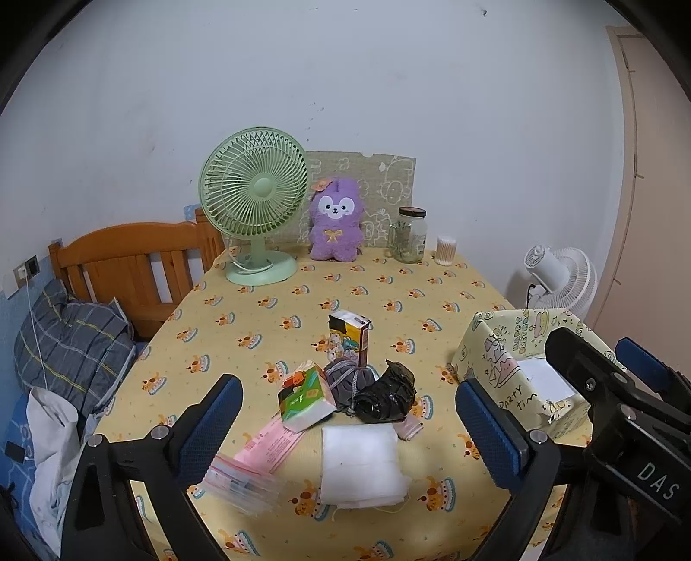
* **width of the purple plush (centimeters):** 12.3
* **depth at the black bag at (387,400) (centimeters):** 24.4
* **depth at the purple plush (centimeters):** 63.3
